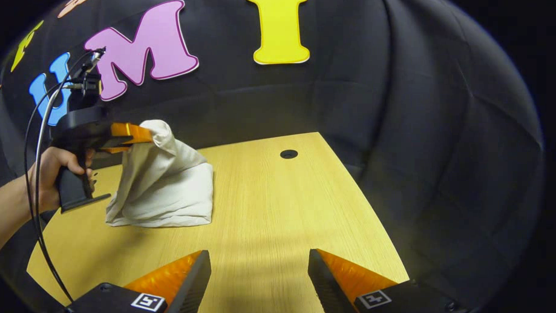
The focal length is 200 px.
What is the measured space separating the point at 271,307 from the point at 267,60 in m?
0.666

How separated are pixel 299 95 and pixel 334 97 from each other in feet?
0.416

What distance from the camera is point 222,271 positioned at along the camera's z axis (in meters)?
0.276

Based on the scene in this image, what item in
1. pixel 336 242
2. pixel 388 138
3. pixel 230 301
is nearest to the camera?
pixel 230 301

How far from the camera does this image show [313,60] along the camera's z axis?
0.541m

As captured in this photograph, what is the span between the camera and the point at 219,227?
372 mm

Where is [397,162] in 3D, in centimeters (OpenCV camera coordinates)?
(42.5, 1.5, 59.6)

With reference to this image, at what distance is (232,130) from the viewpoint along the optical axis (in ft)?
2.190

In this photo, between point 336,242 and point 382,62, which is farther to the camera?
point 382,62

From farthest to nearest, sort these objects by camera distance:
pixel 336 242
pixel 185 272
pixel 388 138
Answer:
pixel 388 138 > pixel 336 242 > pixel 185 272

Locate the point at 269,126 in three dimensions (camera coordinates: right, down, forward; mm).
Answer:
(-29, -121, 687)

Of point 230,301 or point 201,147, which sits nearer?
point 230,301

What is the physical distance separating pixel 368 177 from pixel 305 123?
360 mm

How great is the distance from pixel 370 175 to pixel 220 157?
1.925 feet

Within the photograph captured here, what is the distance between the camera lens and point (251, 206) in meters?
0.427

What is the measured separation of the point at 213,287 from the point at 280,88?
0.622 m

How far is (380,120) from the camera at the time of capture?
24.65 inches

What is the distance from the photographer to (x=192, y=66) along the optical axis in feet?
1.572

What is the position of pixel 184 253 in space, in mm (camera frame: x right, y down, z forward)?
(-183, 221, 310)

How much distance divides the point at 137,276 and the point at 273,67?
0.711 metres

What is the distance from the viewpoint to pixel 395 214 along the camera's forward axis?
0.618m

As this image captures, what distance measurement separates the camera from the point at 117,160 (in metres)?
0.664

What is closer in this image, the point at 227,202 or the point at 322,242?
the point at 322,242
